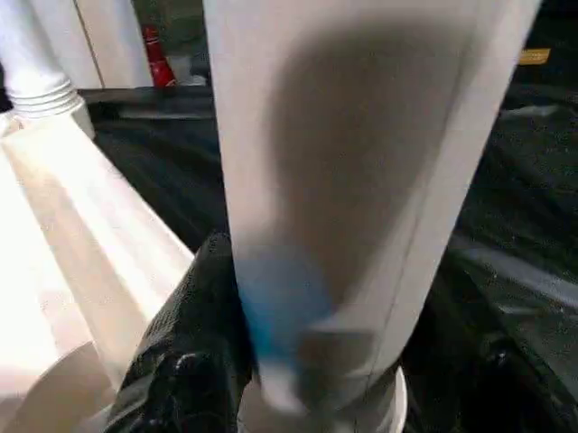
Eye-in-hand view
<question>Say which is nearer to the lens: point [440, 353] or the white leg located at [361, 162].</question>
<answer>white leg located at [361, 162]</answer>
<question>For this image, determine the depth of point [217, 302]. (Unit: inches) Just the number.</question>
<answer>2.7</answer>
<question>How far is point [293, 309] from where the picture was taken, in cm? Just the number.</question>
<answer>6.5</answer>
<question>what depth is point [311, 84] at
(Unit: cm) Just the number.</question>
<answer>4.3</answer>
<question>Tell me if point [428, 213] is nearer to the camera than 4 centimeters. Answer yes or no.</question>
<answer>No</answer>
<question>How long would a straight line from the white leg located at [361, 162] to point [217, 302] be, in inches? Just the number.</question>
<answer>1.6</answer>
